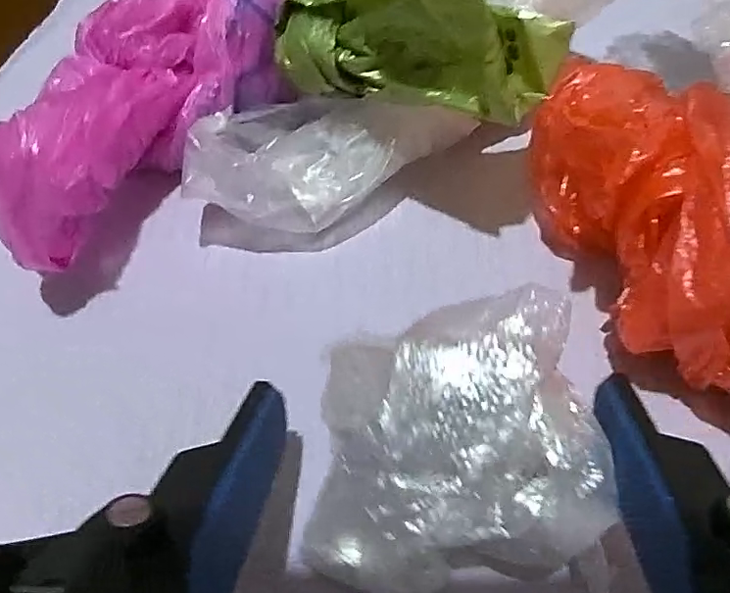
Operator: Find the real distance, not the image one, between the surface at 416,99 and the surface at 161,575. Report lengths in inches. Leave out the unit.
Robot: 5.2
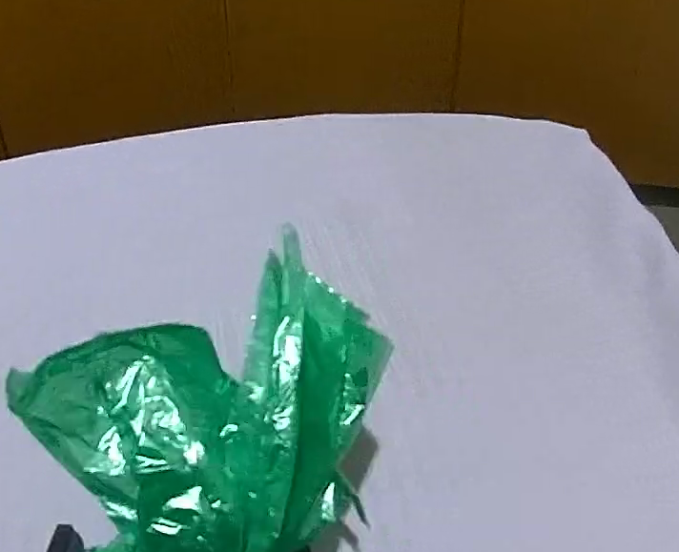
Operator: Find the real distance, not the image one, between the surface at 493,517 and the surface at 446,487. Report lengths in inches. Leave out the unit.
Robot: 0.6
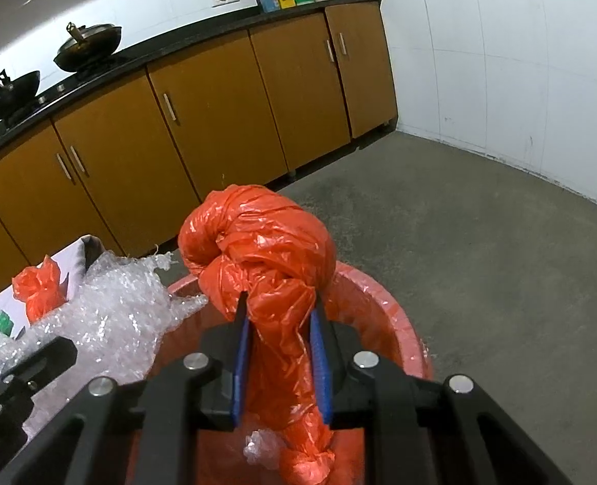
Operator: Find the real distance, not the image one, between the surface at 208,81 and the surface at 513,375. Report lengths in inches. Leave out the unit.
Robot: 50.9
